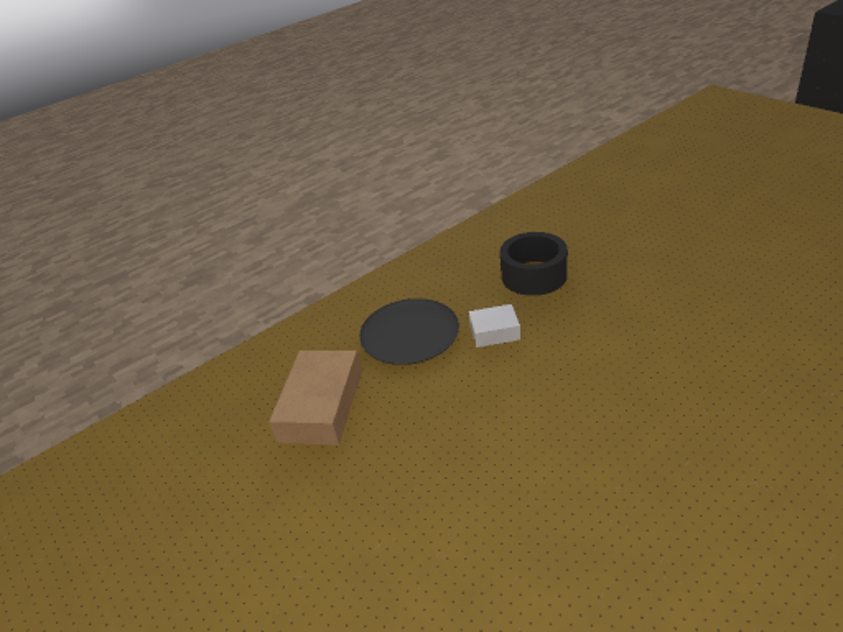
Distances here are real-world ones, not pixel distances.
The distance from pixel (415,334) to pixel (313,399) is 19.5 centimetres.
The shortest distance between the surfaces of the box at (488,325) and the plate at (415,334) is 1.5 centimetres.
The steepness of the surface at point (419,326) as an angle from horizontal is 0 deg.
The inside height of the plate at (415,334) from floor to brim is 0.8 centimetres.
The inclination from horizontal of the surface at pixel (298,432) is 90 deg.
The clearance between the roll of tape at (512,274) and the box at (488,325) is 5.7 centimetres.
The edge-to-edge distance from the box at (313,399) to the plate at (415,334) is 2.3 centimetres.
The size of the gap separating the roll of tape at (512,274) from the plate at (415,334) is 10.0 centimetres.
